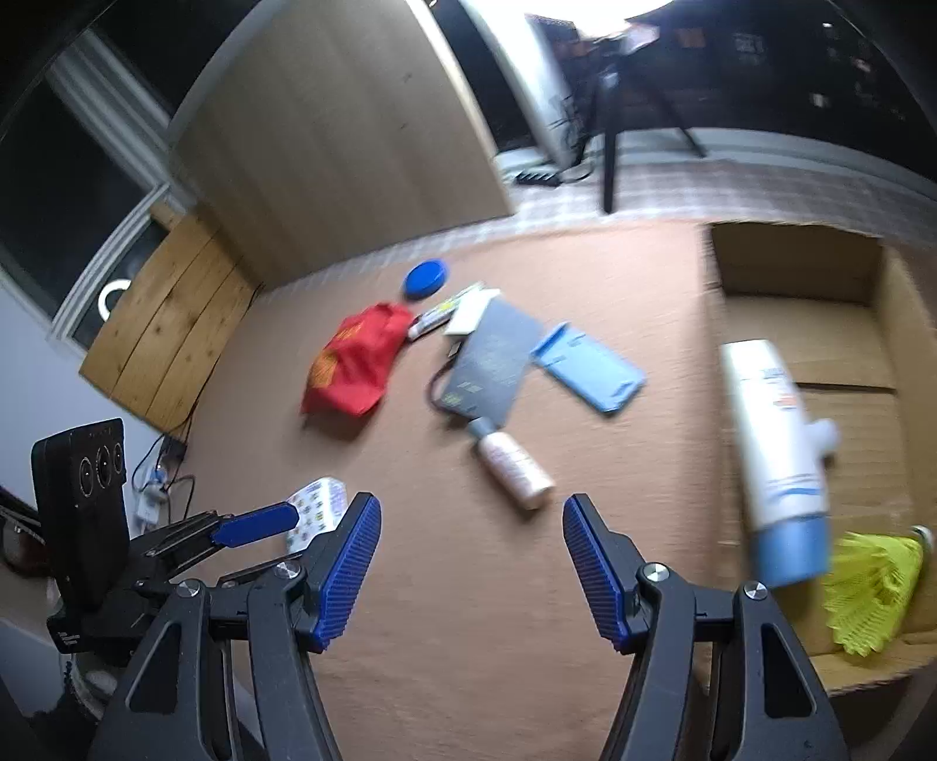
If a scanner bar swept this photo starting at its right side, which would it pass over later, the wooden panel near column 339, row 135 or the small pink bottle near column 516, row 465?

The wooden panel.

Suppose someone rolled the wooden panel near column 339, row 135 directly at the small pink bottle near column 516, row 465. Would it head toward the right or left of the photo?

Right.

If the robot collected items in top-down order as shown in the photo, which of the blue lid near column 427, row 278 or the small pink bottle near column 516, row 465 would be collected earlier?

The blue lid.

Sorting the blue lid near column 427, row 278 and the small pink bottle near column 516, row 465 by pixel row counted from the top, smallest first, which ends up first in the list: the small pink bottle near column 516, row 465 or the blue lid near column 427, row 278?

The blue lid.

